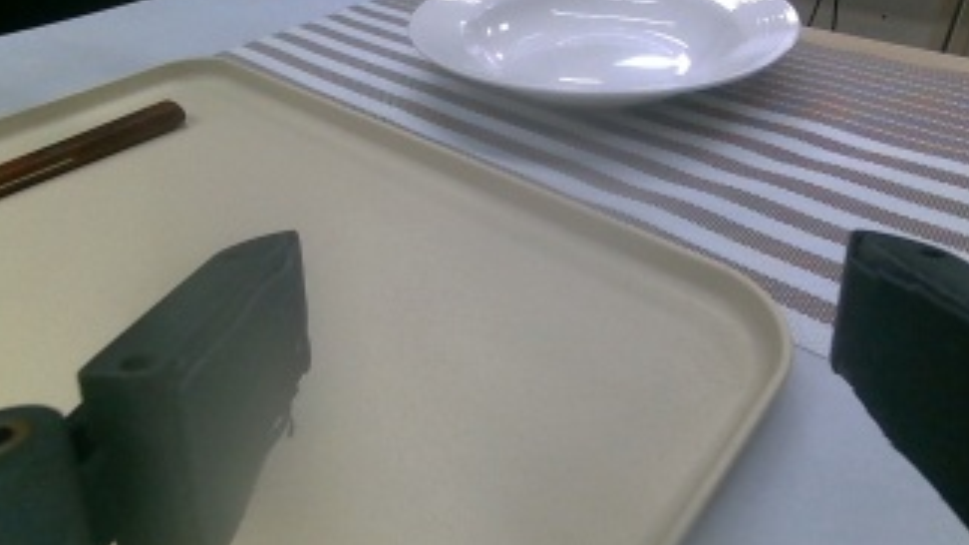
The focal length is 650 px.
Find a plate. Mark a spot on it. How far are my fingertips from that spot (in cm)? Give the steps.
Where the fingertips would meet: at (561, 258), depth: about 11.2 cm
Plate: at (575, 34), depth: about 40.7 cm
Ahead = object depth - fingertip depth = 40.7 - 11.2 = 29.5 cm
Right of the fingertips: about 3.2 cm
Down from the fingertips: about -12.3 cm
Straight-line distance = sqrt(ahead^2 + right^2 + down^2) = sqrt(29.5^2 + 3.2^2 + (-12.3)^2) = 32.1 cm
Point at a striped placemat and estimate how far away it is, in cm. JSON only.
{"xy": [853, 139], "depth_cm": 30.5}
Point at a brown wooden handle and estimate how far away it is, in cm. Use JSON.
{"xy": [160, 118], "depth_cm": 33.2}
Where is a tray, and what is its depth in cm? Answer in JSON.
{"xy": [539, 387], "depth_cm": 19.1}
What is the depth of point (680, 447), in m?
0.172
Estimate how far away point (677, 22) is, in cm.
39.6
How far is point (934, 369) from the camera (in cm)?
7.1
